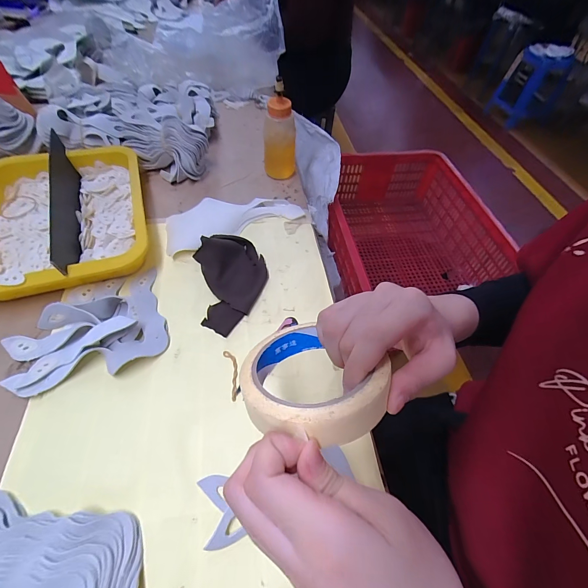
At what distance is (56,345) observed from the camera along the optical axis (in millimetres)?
319

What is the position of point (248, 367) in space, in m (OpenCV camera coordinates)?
(-0.031, 0.050, 0.208)

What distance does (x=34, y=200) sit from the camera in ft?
1.38

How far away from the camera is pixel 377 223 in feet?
3.45

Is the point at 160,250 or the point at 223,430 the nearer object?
the point at 223,430

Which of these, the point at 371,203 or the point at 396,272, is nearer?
the point at 396,272

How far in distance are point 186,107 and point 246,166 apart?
146 mm

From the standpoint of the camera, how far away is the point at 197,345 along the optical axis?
1.092 feet

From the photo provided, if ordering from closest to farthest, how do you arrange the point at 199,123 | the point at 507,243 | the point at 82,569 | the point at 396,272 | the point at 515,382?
the point at 82,569, the point at 515,382, the point at 199,123, the point at 507,243, the point at 396,272

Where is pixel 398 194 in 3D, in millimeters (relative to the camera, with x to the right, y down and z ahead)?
(376, -356, 1100)

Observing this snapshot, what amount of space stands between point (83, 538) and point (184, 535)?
7.1 centimetres

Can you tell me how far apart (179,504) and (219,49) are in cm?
82.8

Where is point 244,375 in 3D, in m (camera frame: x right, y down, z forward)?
(-0.033, 0.054, 0.202)

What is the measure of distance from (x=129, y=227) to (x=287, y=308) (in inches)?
9.06

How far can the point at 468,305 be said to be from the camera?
11.04 inches

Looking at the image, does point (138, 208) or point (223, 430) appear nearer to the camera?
point (223, 430)

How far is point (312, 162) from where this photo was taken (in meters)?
0.80

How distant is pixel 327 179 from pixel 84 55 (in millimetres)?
569

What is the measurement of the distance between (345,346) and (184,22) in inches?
56.85

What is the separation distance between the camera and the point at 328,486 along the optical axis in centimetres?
15.1

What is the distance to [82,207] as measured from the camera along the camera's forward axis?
1.383 feet

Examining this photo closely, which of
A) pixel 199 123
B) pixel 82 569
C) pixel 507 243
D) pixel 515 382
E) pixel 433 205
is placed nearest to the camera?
pixel 82 569

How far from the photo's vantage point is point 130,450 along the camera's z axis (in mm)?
276
